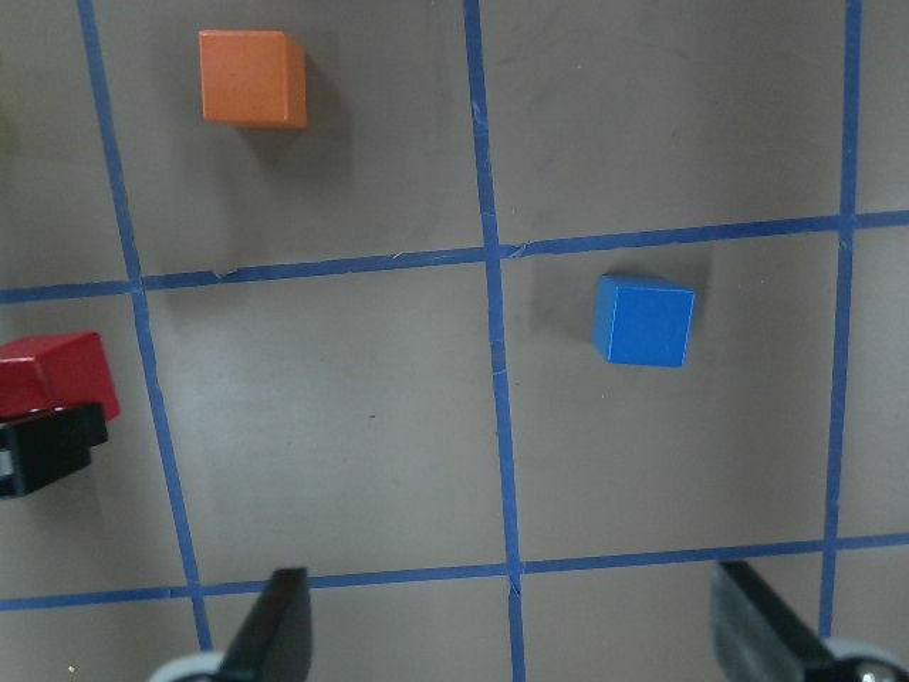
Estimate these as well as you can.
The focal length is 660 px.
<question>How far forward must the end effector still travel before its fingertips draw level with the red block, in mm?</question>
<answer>About 196 mm</answer>
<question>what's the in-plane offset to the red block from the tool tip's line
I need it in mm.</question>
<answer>226 mm to the left and 20 mm up</answer>
